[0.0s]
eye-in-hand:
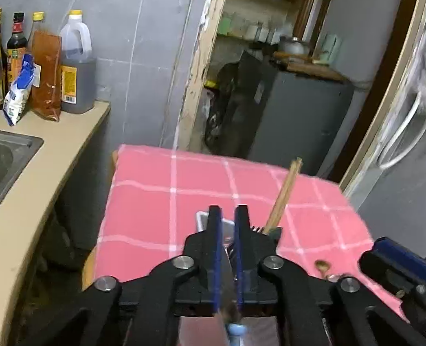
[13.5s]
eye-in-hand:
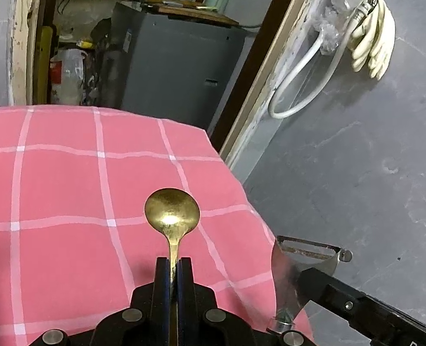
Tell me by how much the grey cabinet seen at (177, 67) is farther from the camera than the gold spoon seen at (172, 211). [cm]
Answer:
84.1 centimetres
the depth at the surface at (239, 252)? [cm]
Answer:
28.5 centimetres
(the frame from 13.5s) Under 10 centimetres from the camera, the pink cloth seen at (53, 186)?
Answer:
Nope
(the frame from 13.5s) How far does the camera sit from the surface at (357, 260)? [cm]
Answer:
60.2 centimetres
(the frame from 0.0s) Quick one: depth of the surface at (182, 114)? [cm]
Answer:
67.8 centimetres
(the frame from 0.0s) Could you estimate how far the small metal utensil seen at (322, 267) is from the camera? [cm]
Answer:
35.5 centimetres
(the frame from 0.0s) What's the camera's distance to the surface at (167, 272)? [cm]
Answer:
7.5 centimetres
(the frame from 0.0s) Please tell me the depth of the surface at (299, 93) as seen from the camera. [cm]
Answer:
102.7 centimetres
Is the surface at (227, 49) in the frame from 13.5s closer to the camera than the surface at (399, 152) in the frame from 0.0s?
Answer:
Nope
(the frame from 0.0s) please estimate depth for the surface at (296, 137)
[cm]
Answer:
117.7 centimetres
